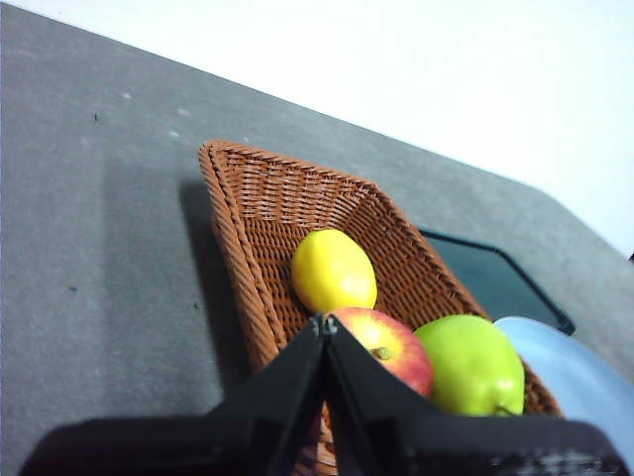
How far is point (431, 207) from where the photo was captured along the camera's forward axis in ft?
2.196

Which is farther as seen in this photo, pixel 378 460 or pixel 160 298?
pixel 160 298

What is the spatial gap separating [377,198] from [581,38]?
73.7 centimetres

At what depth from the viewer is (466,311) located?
0.339 metres

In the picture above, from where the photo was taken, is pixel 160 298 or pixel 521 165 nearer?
pixel 160 298

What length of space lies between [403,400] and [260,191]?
13.03 inches

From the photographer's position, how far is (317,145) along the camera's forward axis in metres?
0.672

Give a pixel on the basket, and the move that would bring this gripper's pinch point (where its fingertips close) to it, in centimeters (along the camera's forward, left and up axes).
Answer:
[263, 213], offset (28.1, 5.6, 5.2)

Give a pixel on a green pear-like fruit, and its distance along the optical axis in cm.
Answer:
(474, 363), 24.9 cm

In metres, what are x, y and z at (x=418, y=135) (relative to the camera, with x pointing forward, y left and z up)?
(0.929, -0.194, 0.213)

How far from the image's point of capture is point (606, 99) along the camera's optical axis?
1.024 meters

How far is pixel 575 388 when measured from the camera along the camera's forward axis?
0.434 m

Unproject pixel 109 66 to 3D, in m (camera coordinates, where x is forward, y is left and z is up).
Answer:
(0.553, 0.262, 0.210)

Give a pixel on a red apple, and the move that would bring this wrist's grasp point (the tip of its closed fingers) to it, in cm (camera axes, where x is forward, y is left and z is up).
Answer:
[388, 345], offset (11.1, -3.2, -2.6)

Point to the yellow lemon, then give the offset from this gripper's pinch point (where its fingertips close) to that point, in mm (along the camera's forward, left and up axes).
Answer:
[333, 270], offset (177, -5, 9)

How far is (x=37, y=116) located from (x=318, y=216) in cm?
26.2

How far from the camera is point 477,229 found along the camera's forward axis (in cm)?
68.4

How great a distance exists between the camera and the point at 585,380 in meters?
0.447

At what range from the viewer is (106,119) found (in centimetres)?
44.4

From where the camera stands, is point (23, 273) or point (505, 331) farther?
point (505, 331)

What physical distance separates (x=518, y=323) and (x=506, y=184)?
663 mm
